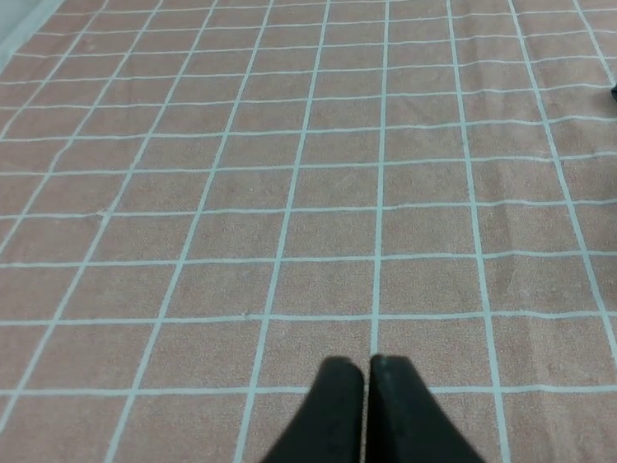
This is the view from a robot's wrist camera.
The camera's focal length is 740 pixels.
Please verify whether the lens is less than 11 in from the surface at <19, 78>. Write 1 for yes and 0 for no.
0
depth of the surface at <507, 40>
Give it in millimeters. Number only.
517
